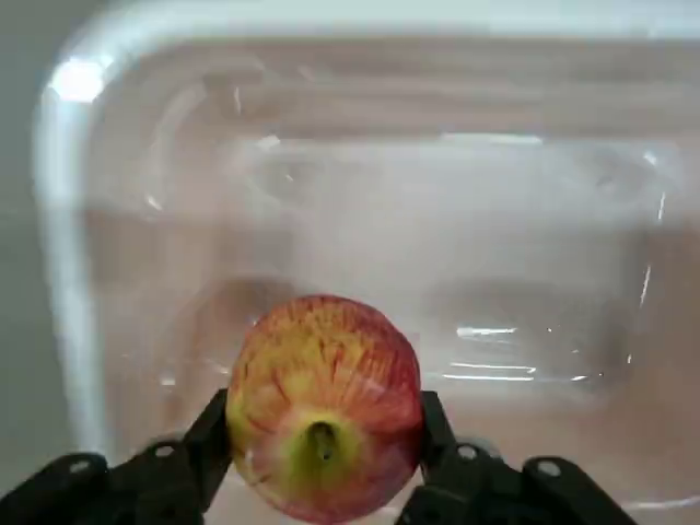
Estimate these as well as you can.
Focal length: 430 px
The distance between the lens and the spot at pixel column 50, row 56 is 27.3 cm.
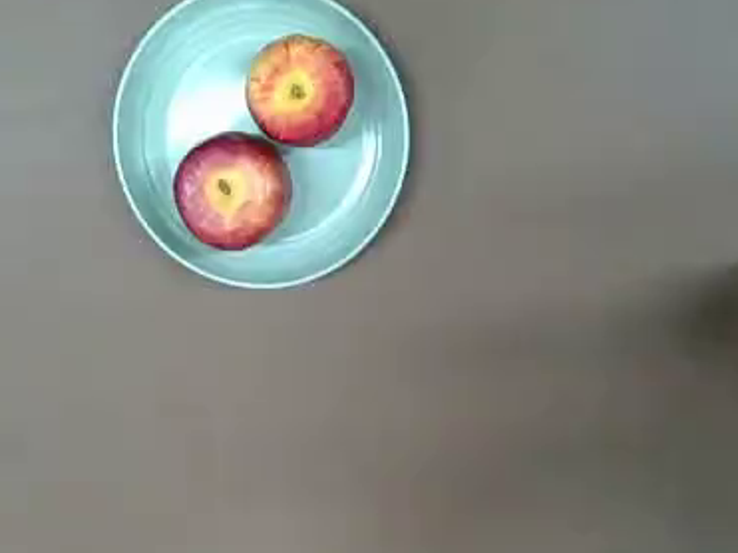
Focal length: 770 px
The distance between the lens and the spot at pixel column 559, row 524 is 60.5 cm.
